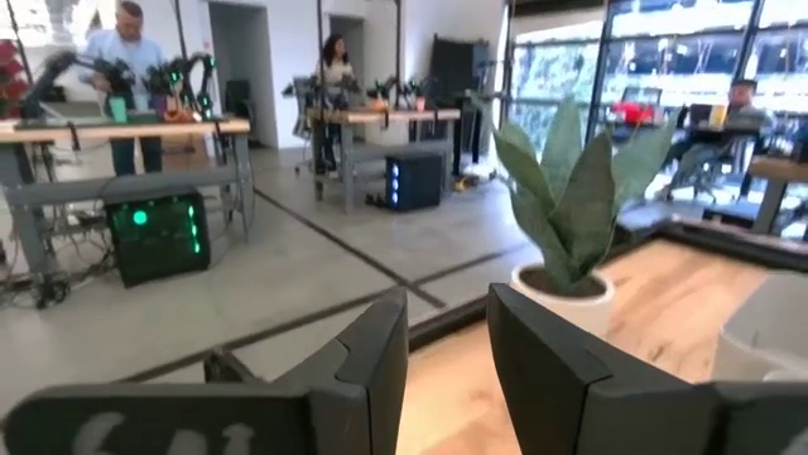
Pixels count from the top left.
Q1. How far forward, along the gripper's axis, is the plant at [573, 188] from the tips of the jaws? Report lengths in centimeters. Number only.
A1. 21.7

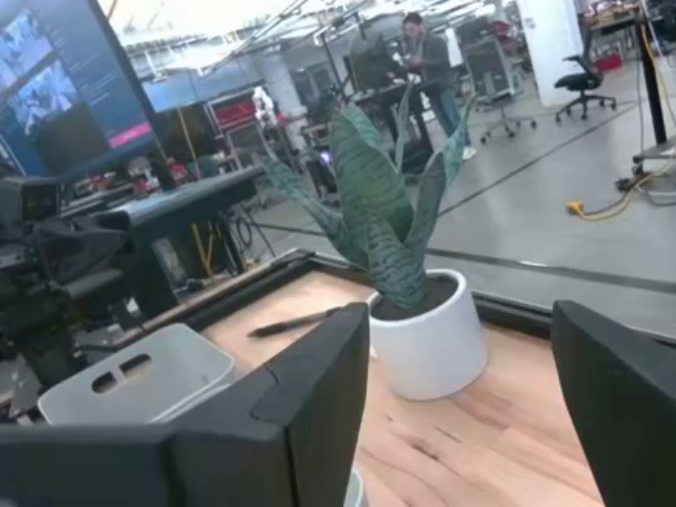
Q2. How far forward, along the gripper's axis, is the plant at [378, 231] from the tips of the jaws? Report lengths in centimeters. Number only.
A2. 25.1

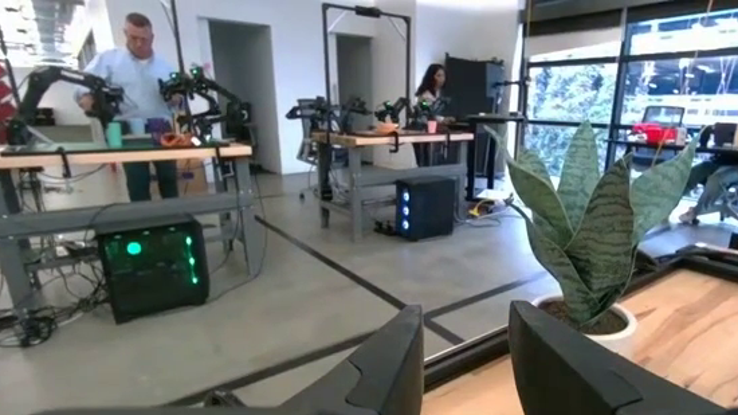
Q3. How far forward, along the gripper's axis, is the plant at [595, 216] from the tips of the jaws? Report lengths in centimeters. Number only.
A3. 21.8

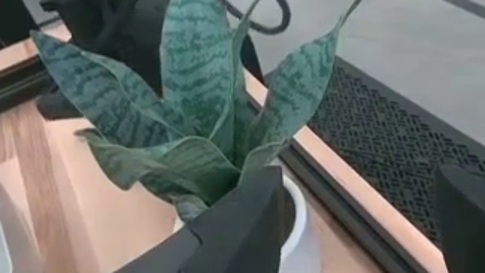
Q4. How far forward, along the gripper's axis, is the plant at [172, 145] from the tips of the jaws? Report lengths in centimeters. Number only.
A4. 9.0

